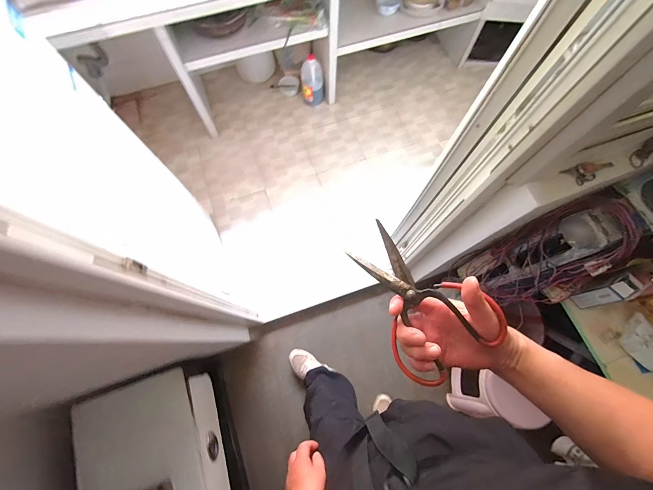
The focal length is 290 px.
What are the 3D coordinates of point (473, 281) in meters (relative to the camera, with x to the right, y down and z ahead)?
(0.153, 0.038, 0.304)

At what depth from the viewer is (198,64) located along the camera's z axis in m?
1.400

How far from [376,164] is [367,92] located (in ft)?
1.789

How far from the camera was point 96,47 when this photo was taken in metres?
1.346

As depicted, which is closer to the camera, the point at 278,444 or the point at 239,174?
the point at 278,444

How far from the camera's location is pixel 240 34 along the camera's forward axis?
1353 mm

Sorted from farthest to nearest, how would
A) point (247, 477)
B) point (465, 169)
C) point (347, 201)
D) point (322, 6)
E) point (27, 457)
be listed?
point (347, 201) > point (322, 6) > point (247, 477) > point (27, 457) > point (465, 169)

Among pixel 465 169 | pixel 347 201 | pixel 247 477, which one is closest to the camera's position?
pixel 465 169

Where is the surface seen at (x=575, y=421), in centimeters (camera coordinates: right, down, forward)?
(28.5, 20.2, 33.7)

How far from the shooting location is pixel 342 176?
5.460 feet

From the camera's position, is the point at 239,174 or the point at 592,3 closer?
the point at 592,3

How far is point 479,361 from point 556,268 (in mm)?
588

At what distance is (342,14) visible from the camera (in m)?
1.678

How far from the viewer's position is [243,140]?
1697mm

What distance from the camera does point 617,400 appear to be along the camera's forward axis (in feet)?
1.077

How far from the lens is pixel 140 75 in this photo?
157.6 cm

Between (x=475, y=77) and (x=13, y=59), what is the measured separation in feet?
6.691

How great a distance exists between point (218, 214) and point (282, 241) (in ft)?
1.218

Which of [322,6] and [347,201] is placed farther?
[347,201]

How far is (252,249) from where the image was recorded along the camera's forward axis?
1517 mm

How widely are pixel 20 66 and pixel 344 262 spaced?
121.7 cm

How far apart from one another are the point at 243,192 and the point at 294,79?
2.559 ft

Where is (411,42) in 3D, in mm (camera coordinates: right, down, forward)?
(537, -1279, 1851)
